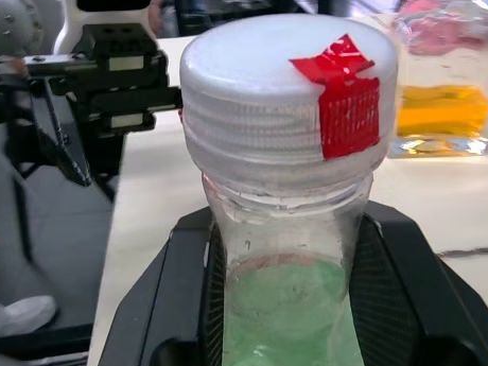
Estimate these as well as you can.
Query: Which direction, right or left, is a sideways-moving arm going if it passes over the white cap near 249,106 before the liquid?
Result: Right
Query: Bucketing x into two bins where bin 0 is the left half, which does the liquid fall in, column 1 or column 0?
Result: Column 1
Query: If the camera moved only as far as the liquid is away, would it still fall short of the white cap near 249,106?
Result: No
